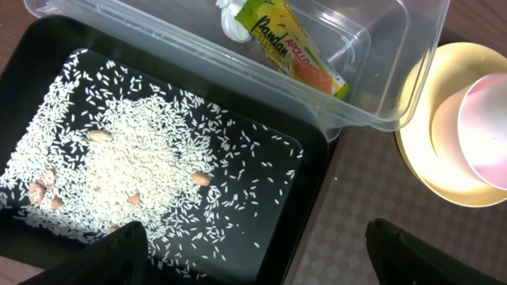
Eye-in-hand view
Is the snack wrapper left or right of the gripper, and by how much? Estimate: 4.2 centimeters to the right.
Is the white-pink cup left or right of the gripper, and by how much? Estimate: 24.8 centimeters to the right.
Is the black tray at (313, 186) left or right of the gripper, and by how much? Estimate: 5.8 centimeters to the right.
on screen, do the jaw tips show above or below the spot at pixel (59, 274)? The jaw tips appear above the spot at pixel (59, 274) in the picture.
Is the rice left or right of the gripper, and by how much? Estimate: 11.7 centimeters to the left.
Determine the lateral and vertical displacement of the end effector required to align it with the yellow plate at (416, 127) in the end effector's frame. It's 18.4 centimeters to the right and 4.1 centimeters down.
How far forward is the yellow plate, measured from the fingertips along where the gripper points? 19.8 centimeters or so.
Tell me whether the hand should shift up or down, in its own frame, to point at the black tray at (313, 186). In the end effector's frame, the vertical direction toward the black tray at (313, 186) is down.
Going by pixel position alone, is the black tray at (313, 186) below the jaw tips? No.
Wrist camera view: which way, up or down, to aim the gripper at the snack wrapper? That's a move up.
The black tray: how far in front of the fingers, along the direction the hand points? Around 13.7 centimeters to go.
